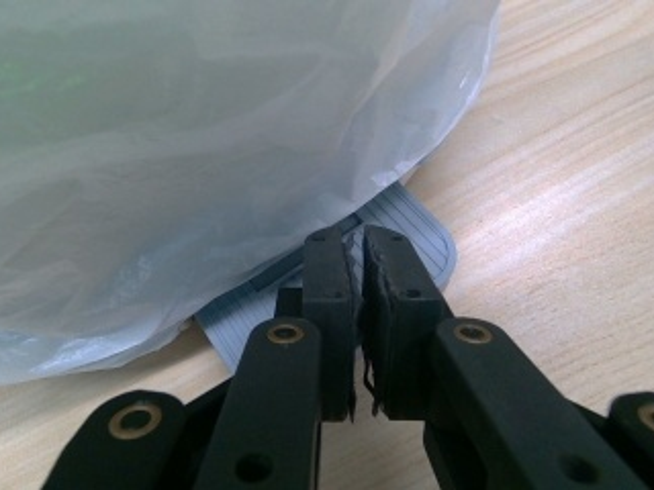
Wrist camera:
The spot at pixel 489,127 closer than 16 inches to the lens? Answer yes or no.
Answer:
yes
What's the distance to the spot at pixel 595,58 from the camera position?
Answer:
about 6.8 inches
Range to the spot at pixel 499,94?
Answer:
about 6.7 inches
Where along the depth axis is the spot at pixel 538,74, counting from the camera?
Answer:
about 6.8 inches
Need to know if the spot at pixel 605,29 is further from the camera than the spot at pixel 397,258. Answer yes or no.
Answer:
yes
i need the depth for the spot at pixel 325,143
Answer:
about 3.0 inches
